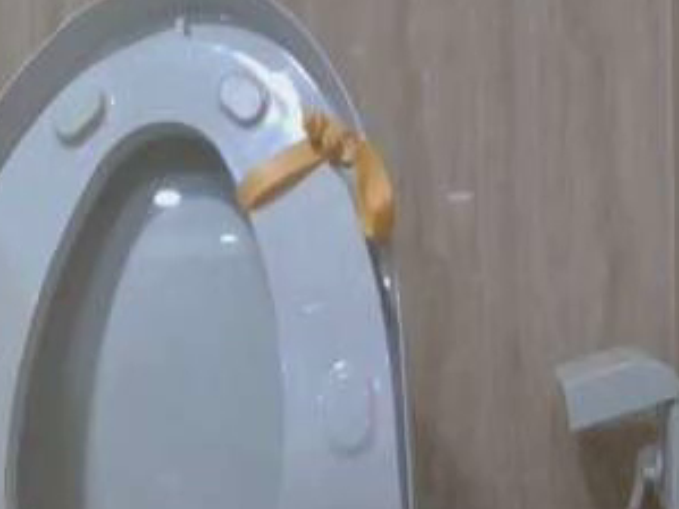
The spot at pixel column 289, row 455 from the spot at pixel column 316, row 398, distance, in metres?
Approx. 0.033 metres.
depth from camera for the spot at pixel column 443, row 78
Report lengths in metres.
Approx. 0.812 metres.
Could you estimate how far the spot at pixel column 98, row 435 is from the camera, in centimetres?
Approx. 58.1 centimetres.
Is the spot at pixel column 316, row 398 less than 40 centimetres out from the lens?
No.
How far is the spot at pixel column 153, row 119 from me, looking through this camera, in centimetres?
Approx. 57.5 centimetres.
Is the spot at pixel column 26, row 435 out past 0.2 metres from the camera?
Yes.
